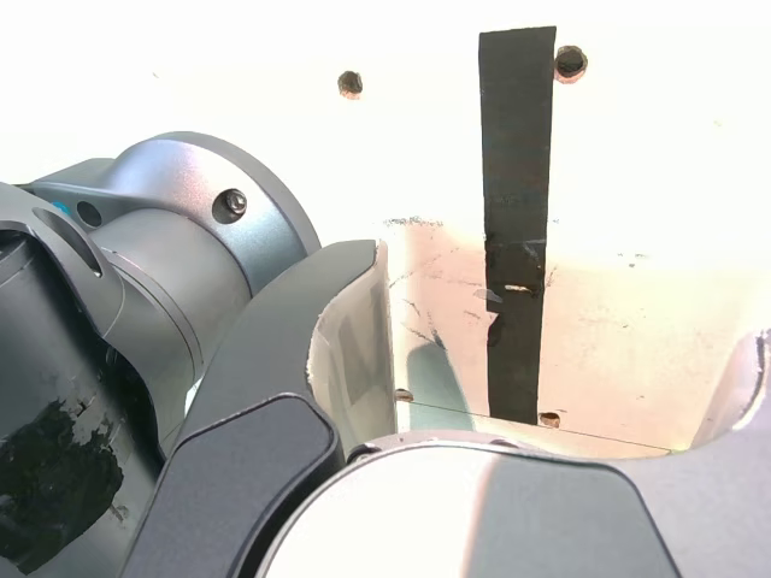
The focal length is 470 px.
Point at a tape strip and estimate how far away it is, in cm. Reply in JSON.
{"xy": [518, 217], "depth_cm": 15.4}
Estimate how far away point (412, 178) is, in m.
0.159
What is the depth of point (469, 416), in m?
0.212
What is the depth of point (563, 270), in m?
0.158
